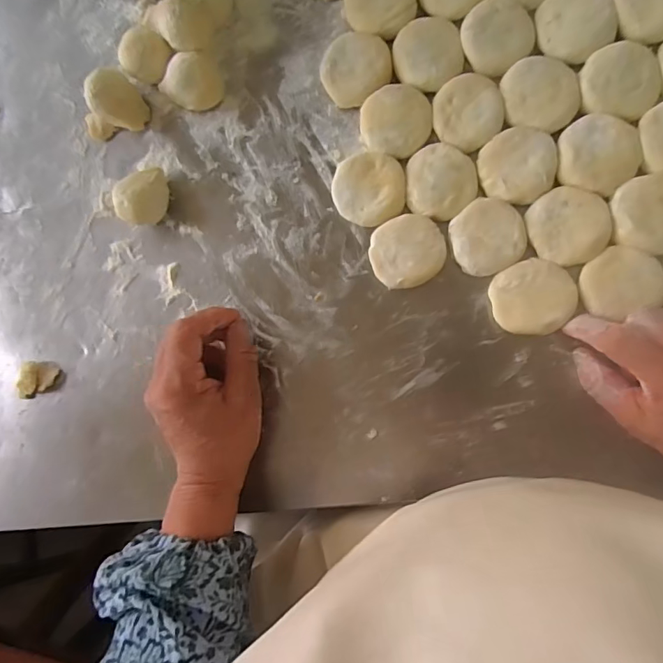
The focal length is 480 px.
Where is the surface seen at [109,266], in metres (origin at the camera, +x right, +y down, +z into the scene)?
(-0.198, -0.058, 0.426)

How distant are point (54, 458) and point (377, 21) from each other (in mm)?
465

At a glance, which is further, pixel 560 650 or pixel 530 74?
pixel 530 74

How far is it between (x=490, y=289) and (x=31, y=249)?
1.335ft

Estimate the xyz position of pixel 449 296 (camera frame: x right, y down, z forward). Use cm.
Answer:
(9.5, -2.8, 38.4)

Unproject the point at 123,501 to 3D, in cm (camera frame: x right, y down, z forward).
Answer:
(-18.2, 14.9, 41.9)

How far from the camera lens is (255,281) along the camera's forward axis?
1.322 ft

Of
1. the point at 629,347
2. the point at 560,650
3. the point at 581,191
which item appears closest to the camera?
the point at 560,650

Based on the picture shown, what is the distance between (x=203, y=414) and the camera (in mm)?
340

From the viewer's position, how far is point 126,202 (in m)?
0.387

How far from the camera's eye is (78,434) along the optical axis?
0.425 m

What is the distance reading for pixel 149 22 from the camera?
15.30 inches

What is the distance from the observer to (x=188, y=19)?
14.88 inches

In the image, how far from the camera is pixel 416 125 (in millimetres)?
375

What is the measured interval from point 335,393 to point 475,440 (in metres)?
0.116

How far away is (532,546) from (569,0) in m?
0.391

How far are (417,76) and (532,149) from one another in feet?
0.350

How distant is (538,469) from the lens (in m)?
0.362

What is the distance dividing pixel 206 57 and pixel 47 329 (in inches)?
10.86

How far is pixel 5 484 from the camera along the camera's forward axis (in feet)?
1.437

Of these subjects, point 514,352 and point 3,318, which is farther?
point 3,318

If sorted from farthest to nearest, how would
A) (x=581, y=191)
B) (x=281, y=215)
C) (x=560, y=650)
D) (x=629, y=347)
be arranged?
1. (x=281, y=215)
2. (x=581, y=191)
3. (x=629, y=347)
4. (x=560, y=650)
